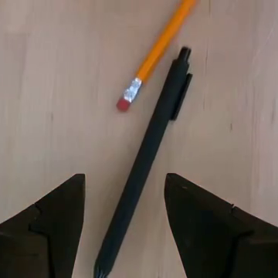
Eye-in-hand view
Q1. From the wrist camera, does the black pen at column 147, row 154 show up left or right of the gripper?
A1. right

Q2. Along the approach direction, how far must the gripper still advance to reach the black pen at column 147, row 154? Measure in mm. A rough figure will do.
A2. about 31 millimeters

